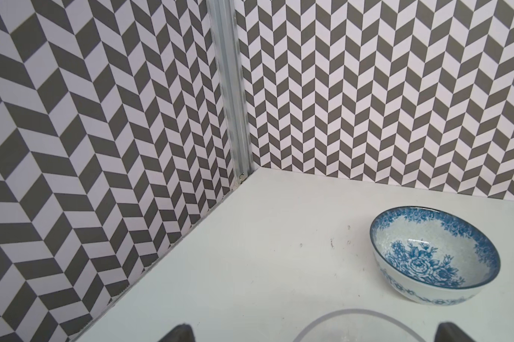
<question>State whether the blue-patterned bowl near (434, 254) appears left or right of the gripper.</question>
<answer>Right</answer>
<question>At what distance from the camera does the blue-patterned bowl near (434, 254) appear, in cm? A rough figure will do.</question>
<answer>About 29 cm</answer>
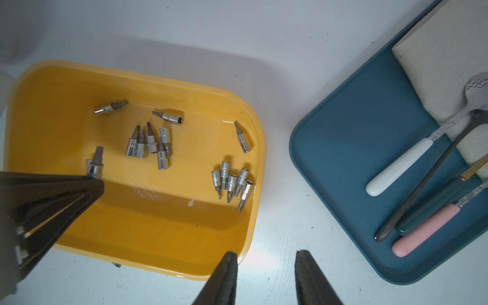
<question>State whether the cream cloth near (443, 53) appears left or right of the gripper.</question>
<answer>Right</answer>
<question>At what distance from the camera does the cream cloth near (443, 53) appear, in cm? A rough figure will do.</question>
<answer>About 18 cm</answer>
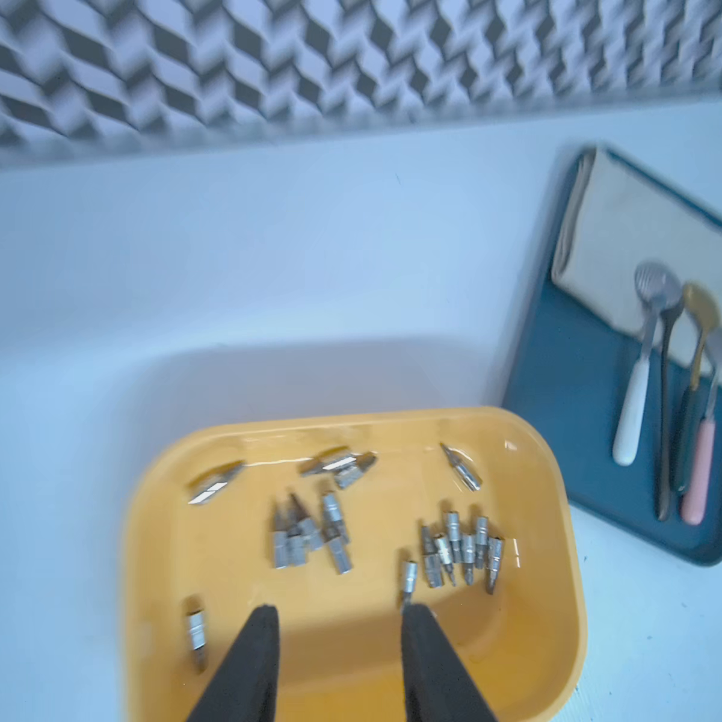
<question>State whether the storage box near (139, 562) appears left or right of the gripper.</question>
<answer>Left</answer>
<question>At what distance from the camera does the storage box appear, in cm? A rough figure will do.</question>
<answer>About 21 cm</answer>
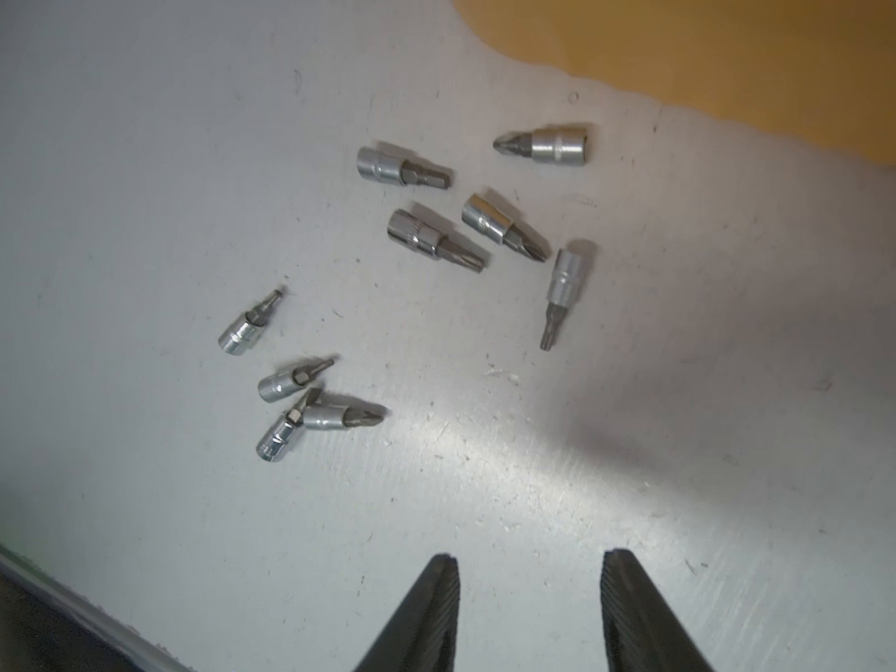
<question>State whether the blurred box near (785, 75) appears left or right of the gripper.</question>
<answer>Right</answer>
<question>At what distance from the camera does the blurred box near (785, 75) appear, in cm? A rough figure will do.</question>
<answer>About 11 cm</answer>
